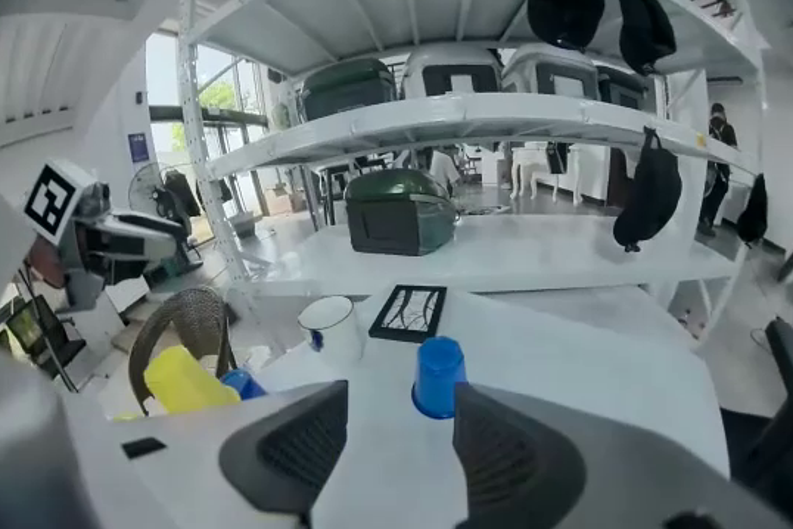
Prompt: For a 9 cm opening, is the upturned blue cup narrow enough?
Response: yes

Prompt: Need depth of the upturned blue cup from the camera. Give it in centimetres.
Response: 21.0 cm

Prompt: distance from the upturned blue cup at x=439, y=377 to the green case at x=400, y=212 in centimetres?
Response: 47.1 cm

